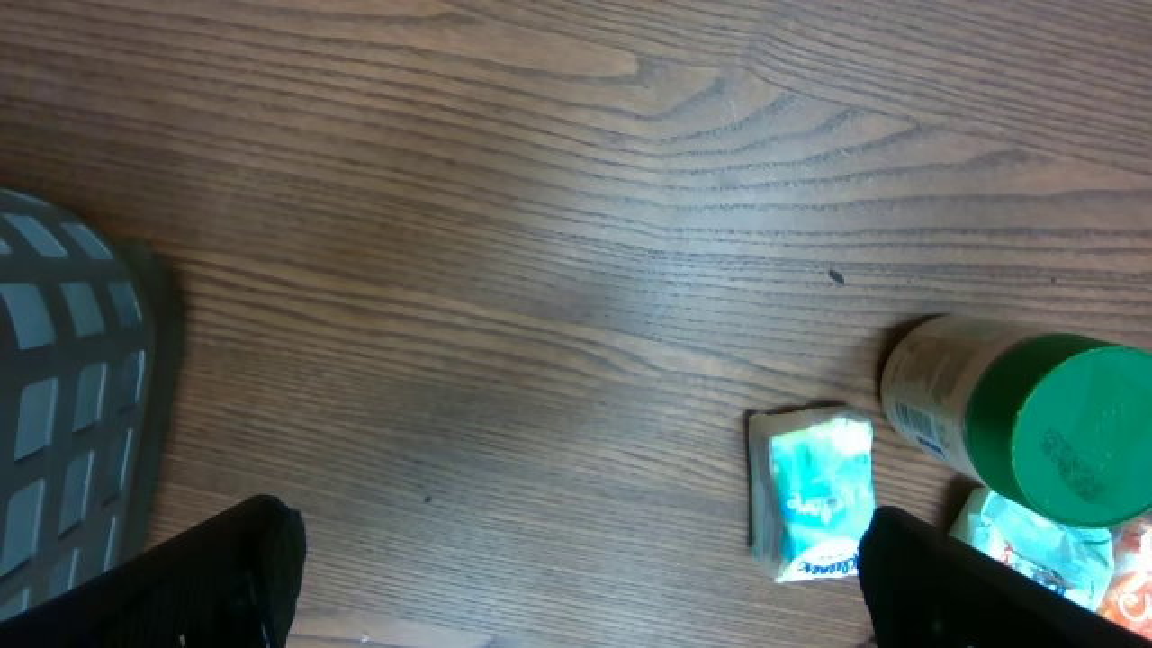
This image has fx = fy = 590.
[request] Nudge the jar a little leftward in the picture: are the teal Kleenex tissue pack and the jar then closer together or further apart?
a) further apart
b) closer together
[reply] b
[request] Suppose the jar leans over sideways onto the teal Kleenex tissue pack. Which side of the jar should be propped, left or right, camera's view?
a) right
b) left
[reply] b
